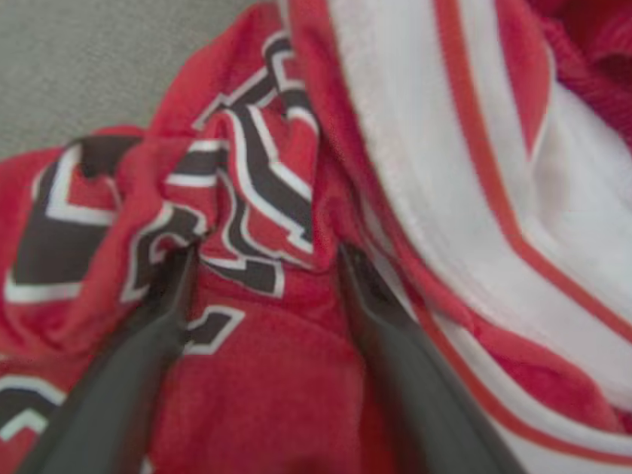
Tell me how far into the scene the spot at pixel (51, 99) sits, measured from the camera. Report lengths in cm.

11.9

The spot at pixel (91, 13) — depth, in cm?

12.8

Estimate the distance between the camera and the spot at pixel (50, 65). Report lengths in cm.

12.2

So how far away from us is the spot at pixel (56, 70) in this picture, in cm?

12.2

Give me the direct distance from the spot at pixel (51, 99) to the spot at pixel (91, 13). Report lengths in cm.

3.9

How far back from the lens is the spot at pixel (44, 131), in cm?

11.6

